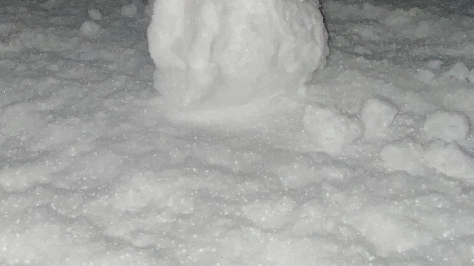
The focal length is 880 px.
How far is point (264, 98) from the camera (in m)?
1.786
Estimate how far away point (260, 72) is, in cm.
173.7
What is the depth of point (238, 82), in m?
1.743
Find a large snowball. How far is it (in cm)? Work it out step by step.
Pixel: (234, 34)
Edges: (149, 40), (324, 27)
Apparent span = √((324 − 149)² + (40 − 27)²) = 175 px
True span ≈ 35.0 cm
Distance from the camera = focal length × true span ÷ apparent span = 880 × 35.0 ÷ 175 = 176.0 cm
